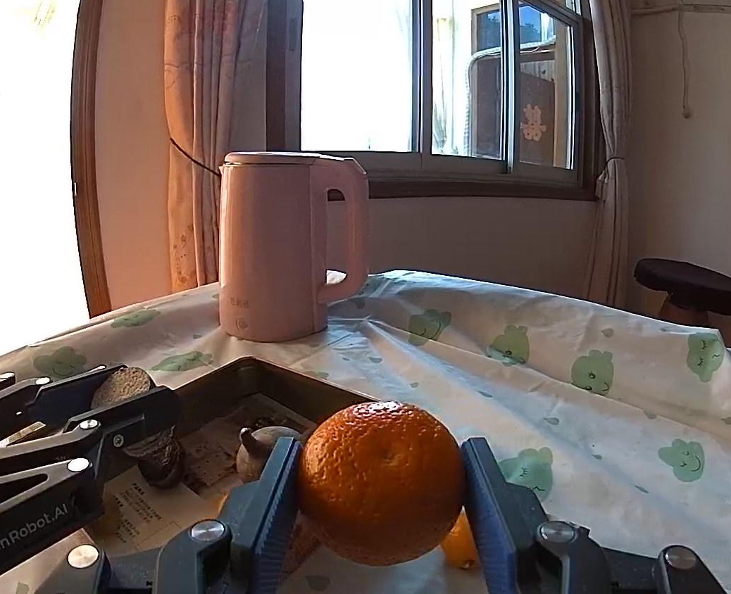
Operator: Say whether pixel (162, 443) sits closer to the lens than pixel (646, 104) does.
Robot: yes
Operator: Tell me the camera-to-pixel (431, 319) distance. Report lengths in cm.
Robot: Estimated at 47.8 cm.
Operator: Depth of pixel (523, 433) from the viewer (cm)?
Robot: Somewhere near 30.6 cm.
